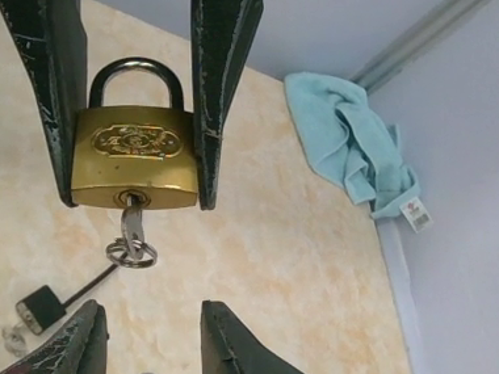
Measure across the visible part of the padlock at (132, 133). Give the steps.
Physical span ≈ 3.4 cm
Edge pixels: (76, 133), (192, 133)
Span in pixels = 192 − 76 = 116 px
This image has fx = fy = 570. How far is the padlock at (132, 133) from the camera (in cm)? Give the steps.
Distance = focal length × physical span / span in pixels = 570 × 3.4 / 116 = 16.7 cm
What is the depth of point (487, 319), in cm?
72.9
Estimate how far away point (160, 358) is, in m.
0.560
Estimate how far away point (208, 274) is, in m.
0.642
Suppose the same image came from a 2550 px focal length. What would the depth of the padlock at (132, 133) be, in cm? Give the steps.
Distance = focal length × physical span / span in pixels = 2550 × 3.4 / 116 = 74.7 cm
